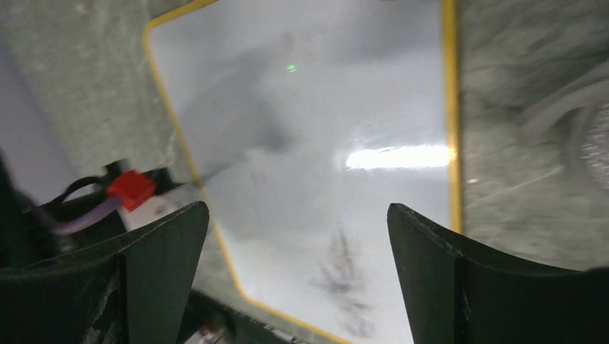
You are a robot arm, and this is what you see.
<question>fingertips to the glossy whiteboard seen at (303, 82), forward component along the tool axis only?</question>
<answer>Approx. 109 mm.</answer>
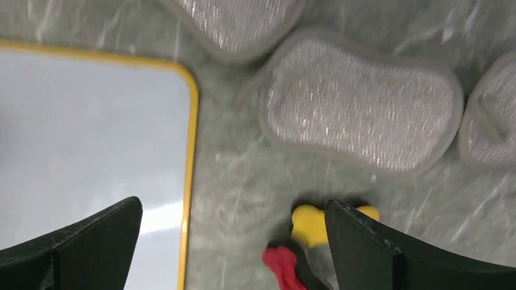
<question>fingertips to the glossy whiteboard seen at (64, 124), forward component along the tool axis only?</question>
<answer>Approx. 113 mm.</answer>
